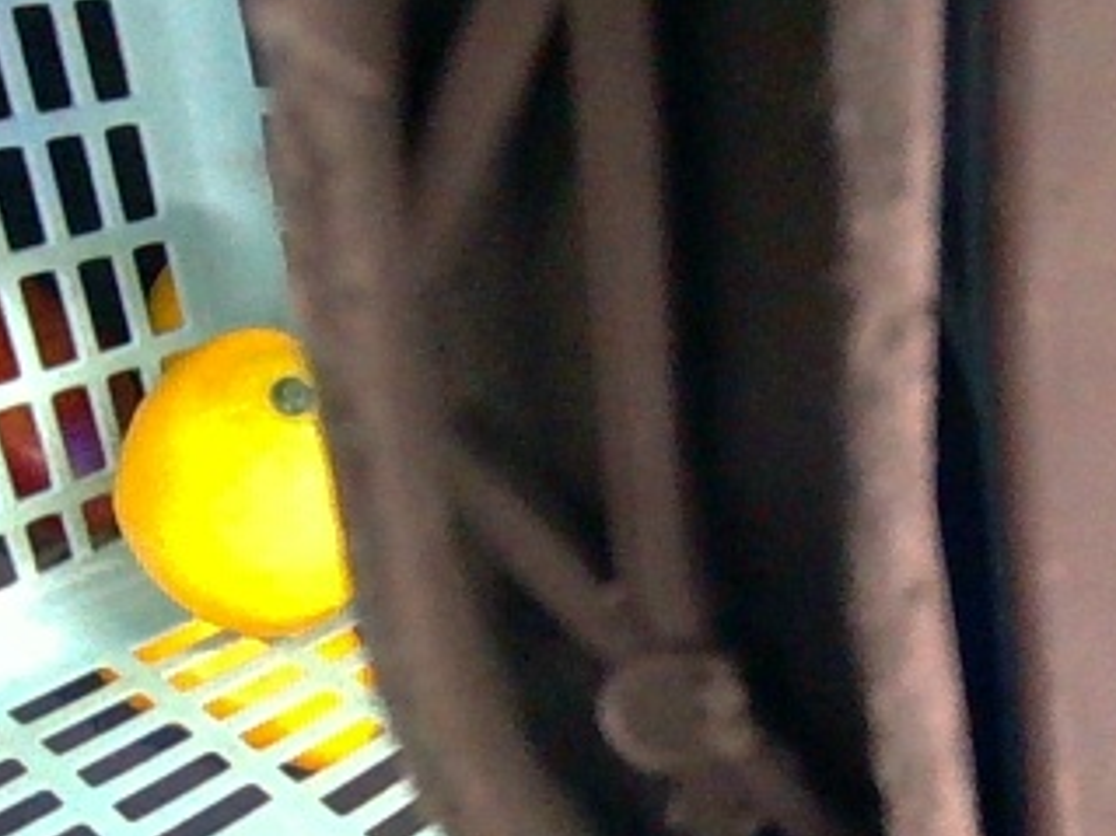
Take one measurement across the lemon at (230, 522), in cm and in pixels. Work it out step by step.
True size ~ 6.2 cm
Opposite edges: (192, 350), (255, 634)
Apparent size = sqrt((255 - 192)**2 + (634 - 350)**2) = 291 px
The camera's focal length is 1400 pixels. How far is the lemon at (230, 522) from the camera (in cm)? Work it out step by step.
Distance = focal length * true size / apparent size = 1400 * 6.2 / 291 = 29.8 cm
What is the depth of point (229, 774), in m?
0.284
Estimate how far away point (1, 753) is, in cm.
29.3
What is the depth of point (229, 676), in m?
0.313
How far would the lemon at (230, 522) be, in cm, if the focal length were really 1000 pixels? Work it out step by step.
Distance = focal length * true size / apparent size = 1000 * 6.2 / 291 = 21.3 cm
